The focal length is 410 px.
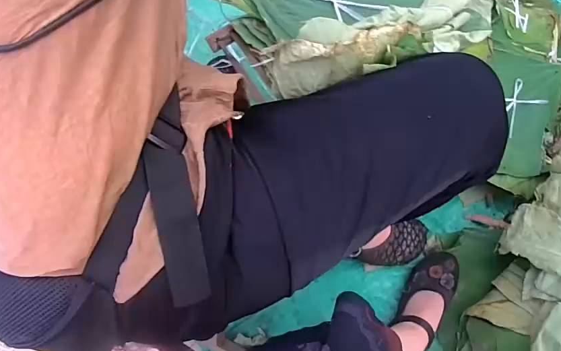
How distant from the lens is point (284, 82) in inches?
16.24

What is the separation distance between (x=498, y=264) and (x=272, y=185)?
0.44m

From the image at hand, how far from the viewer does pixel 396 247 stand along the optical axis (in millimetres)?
683

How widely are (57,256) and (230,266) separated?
13.9cm

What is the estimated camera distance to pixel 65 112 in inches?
9.47

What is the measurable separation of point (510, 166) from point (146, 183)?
0.62 meters

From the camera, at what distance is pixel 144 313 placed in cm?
30.0

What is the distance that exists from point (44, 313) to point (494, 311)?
58.5cm

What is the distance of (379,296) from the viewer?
68.6cm

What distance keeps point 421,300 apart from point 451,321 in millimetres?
79

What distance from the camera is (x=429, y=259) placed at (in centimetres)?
67.4

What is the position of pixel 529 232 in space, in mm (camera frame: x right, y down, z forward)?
(360, 68, 511)

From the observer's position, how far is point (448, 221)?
70.3 cm

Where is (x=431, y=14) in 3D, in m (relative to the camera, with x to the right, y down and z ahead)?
(0.184, -0.193, 0.443)

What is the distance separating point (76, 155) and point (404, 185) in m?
0.26

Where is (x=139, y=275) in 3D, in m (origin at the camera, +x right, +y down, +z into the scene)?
(-0.104, 0.073, 0.286)

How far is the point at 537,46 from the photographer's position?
736mm

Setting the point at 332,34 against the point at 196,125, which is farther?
the point at 332,34

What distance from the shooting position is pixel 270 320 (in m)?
0.72
